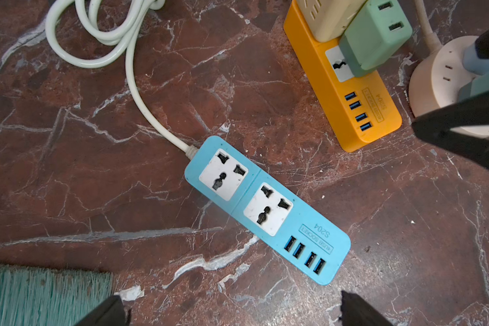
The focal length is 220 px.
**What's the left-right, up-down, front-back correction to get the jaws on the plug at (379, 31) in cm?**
Right: 11.6 cm, then up: 10.9 cm, then forward: 14.3 cm

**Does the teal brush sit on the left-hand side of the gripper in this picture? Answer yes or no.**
Yes

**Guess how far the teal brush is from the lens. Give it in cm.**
19.7 cm

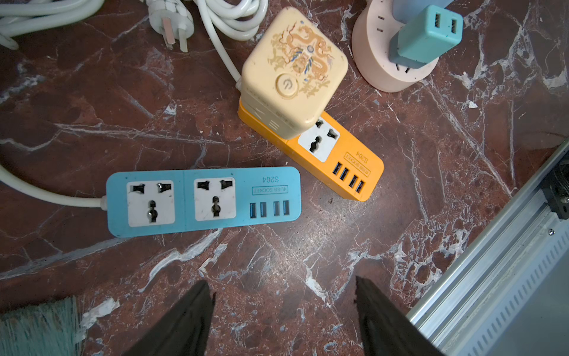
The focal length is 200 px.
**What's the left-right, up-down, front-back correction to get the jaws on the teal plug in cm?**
Right: 12.9 cm, then up: 11.4 cm, then forward: 14.5 cm

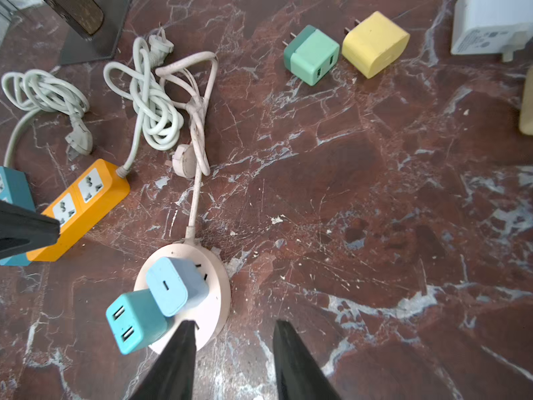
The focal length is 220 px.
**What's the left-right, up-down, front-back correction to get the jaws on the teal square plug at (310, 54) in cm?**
Right: 8.1 cm, then up: 11.2 cm, then forward: 22.0 cm

